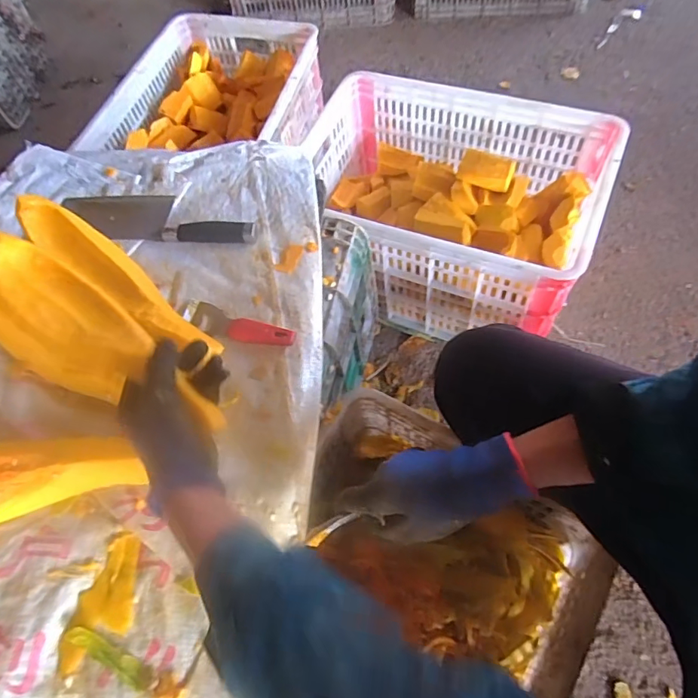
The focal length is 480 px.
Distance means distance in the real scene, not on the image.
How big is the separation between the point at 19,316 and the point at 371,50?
4.748ft

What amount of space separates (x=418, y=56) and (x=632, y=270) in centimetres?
95.9

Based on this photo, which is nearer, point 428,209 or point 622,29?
point 428,209

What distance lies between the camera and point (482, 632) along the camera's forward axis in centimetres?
58.7

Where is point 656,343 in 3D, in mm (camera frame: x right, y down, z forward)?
(612, -11, 947)

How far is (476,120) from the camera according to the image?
3.079 ft

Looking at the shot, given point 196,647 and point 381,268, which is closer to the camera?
point 196,647

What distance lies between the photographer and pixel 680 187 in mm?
1123

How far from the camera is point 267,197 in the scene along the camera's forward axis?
0.711 m

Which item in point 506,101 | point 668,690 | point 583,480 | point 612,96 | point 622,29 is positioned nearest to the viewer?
point 583,480

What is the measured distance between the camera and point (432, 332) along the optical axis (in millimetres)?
994

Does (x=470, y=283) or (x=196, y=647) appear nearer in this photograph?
(x=196, y=647)

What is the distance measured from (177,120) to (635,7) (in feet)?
4.676

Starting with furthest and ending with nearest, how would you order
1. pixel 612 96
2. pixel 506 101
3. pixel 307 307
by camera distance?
pixel 612 96
pixel 506 101
pixel 307 307

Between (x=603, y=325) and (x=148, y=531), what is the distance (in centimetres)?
91.0

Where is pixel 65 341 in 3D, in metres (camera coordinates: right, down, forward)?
(-0.277, -0.007, 0.466)

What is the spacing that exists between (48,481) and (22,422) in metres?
0.094

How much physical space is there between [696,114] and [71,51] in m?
1.947

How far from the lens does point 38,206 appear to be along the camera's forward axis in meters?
0.629

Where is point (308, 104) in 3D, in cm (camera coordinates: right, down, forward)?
(-9.6, -58.0, 113.1)

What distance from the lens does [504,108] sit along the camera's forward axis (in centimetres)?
89.7

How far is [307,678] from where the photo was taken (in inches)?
10.30

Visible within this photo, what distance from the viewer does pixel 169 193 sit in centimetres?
72.6
